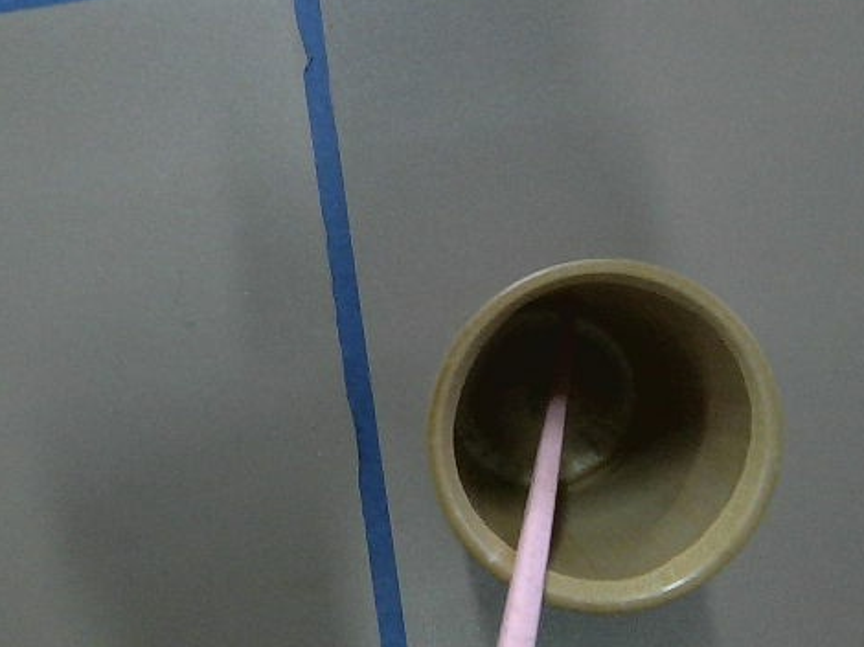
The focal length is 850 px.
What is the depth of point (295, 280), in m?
0.328
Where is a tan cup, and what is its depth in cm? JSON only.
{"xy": [686, 480], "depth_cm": 23.8}
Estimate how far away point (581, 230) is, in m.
0.324
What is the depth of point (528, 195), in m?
0.325
